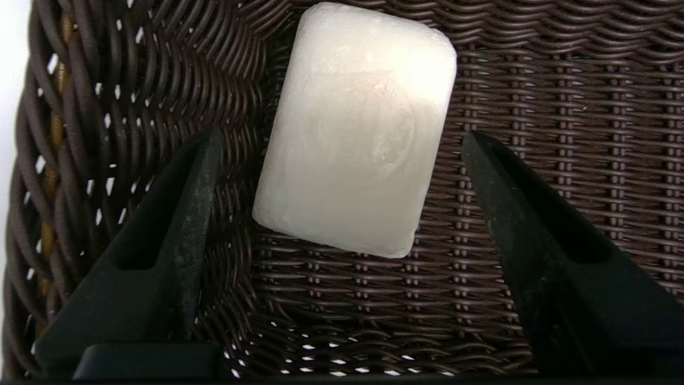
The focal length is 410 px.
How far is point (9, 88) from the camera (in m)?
0.208
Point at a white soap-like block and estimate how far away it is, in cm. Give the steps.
Location: (358, 129)
Endpoints: (328, 245), (386, 14)
Span in pixels = sqrt((386 - 328)^2 + (245 - 14)^2) = 238 px
Actual span ≈ 8.7 cm
Depth = focal length * actual span / span in pixels = 410 * 8.7 / 238 = 15.0 cm
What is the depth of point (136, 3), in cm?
10.7
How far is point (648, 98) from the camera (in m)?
0.179
